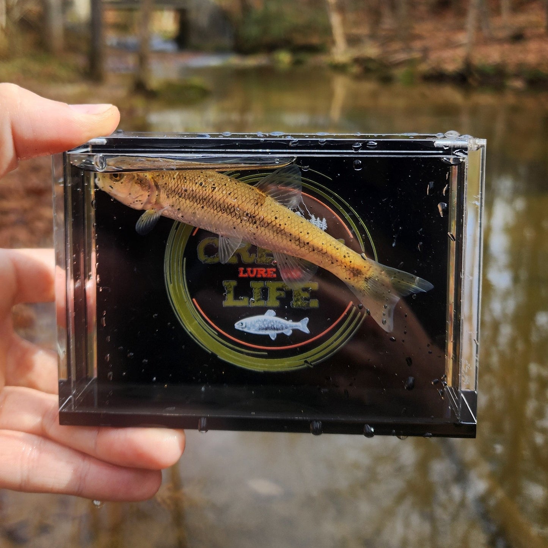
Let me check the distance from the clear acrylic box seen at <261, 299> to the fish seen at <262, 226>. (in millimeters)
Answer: 27 mm
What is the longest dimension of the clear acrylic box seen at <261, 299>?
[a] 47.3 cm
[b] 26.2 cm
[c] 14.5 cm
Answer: c
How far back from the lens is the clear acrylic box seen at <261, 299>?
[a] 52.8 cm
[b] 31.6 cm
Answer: b
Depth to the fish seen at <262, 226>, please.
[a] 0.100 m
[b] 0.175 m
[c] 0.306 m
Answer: c
